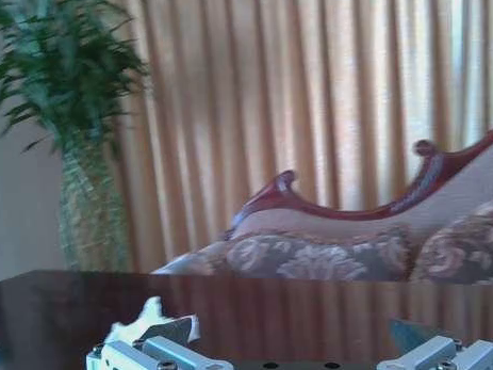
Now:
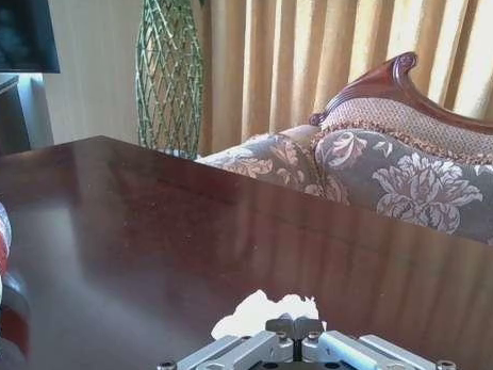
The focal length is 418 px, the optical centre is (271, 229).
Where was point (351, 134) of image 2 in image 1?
[254, 241]
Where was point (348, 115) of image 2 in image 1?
[250, 226]
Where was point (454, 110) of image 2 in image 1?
[341, 208]
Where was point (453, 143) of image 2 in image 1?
[336, 232]
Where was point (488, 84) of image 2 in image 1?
[360, 184]
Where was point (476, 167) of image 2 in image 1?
[356, 247]
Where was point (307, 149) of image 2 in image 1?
[220, 260]
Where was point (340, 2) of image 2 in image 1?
[231, 142]
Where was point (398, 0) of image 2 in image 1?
[276, 134]
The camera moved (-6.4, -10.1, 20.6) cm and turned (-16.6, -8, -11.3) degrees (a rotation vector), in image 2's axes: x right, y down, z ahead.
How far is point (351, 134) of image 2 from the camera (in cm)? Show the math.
Same point in image 1: (254, 241)
Lens distortion: small
Without the rotation = (254, 241) rotated by (16.6, 8, 11.3) degrees = (323, 120)
Shift in x = 323 − 351 = -28 px
Pixels from centre = 323 − 271 = 52 px
Depth = (focal length × move right − pixels from centre × move ahead) ÷ shift = (418 × (-6.4) − 52 × 20.6) ÷ (-28) = (-2675.2 − 1071.2) ÷ (-28) = -3746.4 ÷ (-28) = 133.8 cm
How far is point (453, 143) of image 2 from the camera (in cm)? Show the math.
Same point in image 1: (336, 232)
Lens distortion: small
Without the rotation = (336, 232) rotated by (16.6, 8, 11.3) degrees = (412, 126)
Shift in x = 412 − 453 = -41 px
Pixels from centre = 412 − 271 = 141 px
Depth = (focal length × move right − pixels from centre × move ahead) ÷ shift = (418 × (-6.4) − 141 × 20.6) ÷ (-41) = (-2675.2 − 2904.6) ÷ (-41) = -5579.8 ÷ (-41) = 136.1 cm
